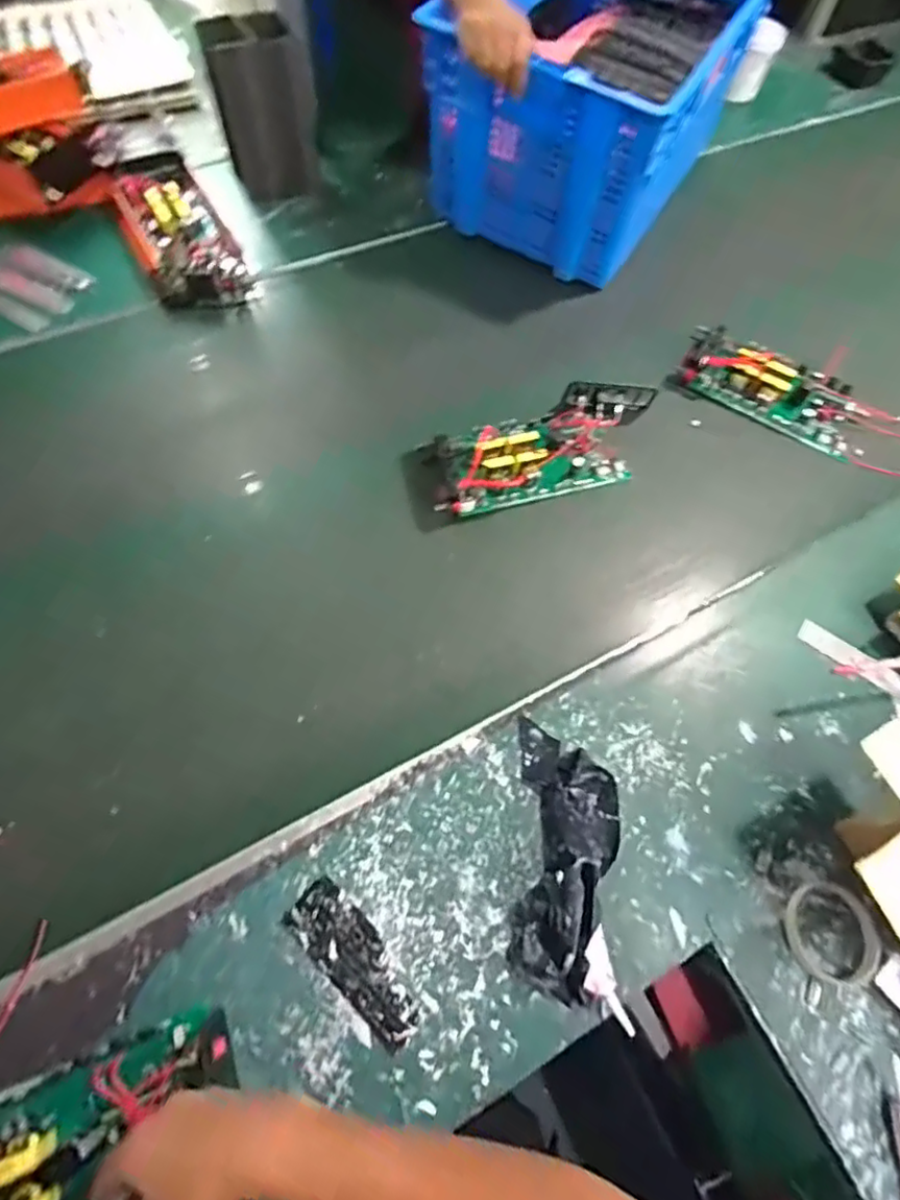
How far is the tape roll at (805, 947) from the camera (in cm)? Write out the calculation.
Endpoints: (831, 882), (831, 985)
Physical size ~ 10.4 cm
Apparent size = 985 - 882 = 103 px
Focal length ~ 630 px
Distance from the camera = focal length * physical size / apparent size = 630 * 10.4 / 103 = 63.6 cm
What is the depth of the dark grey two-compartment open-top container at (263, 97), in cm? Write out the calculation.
Endpoints: (239, 16), (293, 197)
Physical size ~ 31.7 cm
Apparent size = sqrt((293 - 239)**2 + (197 - 16)**2) = 189 px
Distance from the camera = focal length * physical size / apparent size = 630 * 31.7 / 189 = 105.7 cm
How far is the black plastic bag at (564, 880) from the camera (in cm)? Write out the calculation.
Endpoints: (575, 747), (564, 1004)
Physical size ~ 25.5 cm
Apparent size = sqrt((575 - 564)**2 + (1004 - 747)**2) = 257 px
Distance from the camera = focal length * physical size / apparent size = 630 * 25.5 / 257 = 62.5 cm
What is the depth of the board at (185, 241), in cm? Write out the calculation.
Endpoints: (141, 159), (221, 310)
Physical size ~ 28.0 cm
Apparent size = sqrt((221 - 141)**2 + (310 - 159)**2) = 171 px
Distance from the camera = focal length * physical size / apparent size = 630 * 28.0 / 171 = 103.2 cm
